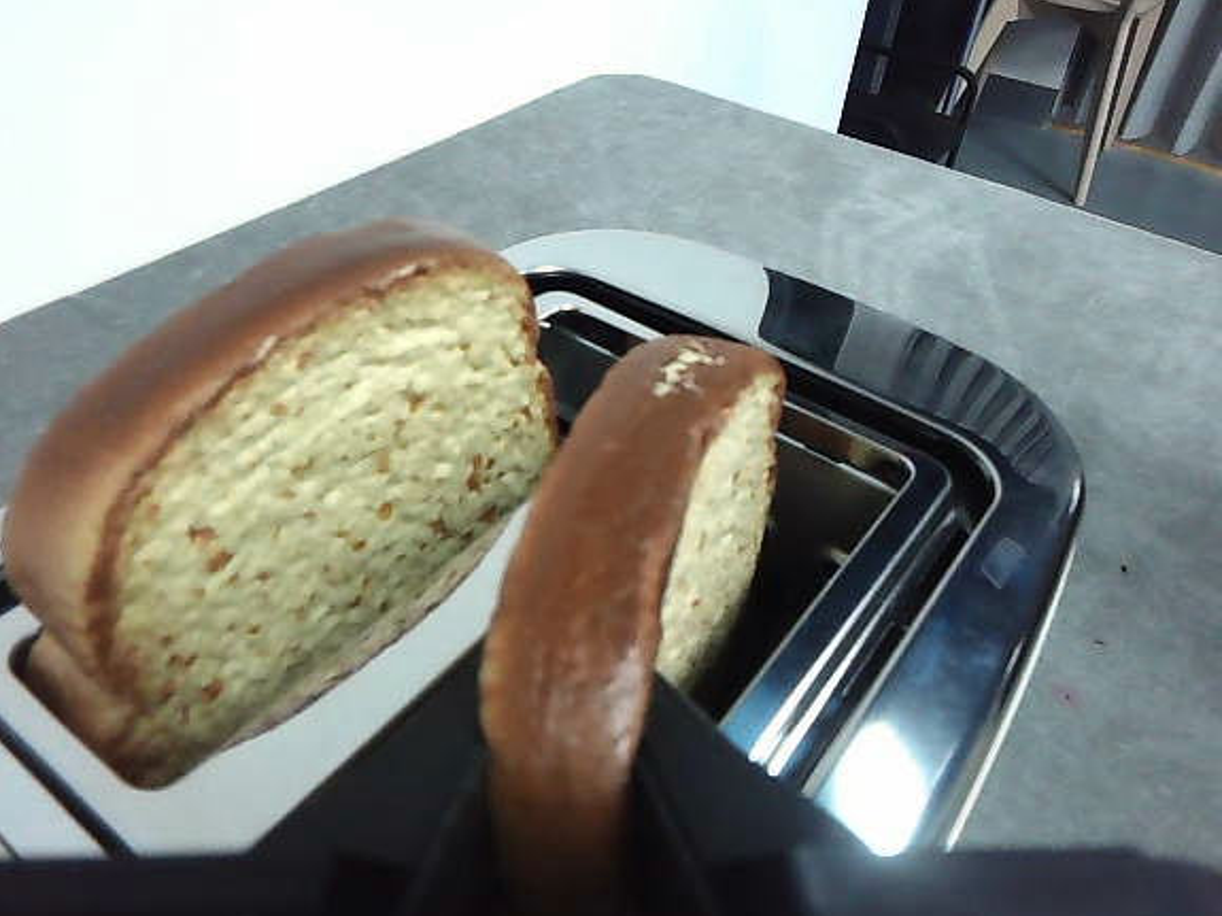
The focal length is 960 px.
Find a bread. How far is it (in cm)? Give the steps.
Pixel: (294, 464)
Edge pixels: (28, 678), (526, 286)
Apparent size = sqrt((526 - 28)**2 + (678 - 286)**2) = 634 px
Real size ~ 10.5 cm
Distance = focal length * real size / apparent size = 960 * 10.5 / 634 = 15.9 cm
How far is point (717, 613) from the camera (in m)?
0.167
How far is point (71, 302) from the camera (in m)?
0.538
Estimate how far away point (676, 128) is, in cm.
77.4
